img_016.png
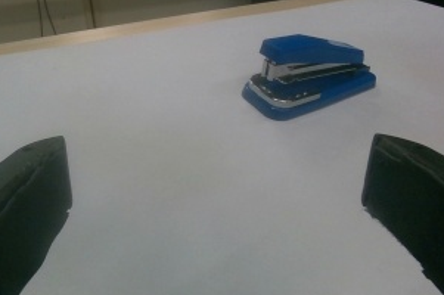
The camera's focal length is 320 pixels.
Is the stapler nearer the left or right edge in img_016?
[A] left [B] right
B
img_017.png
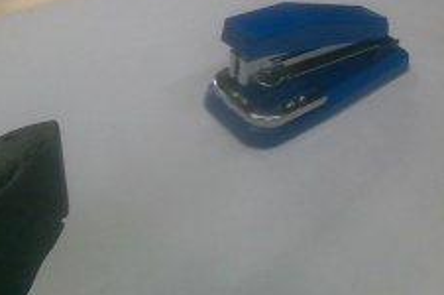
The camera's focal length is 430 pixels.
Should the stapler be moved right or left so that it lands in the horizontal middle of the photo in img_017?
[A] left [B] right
A
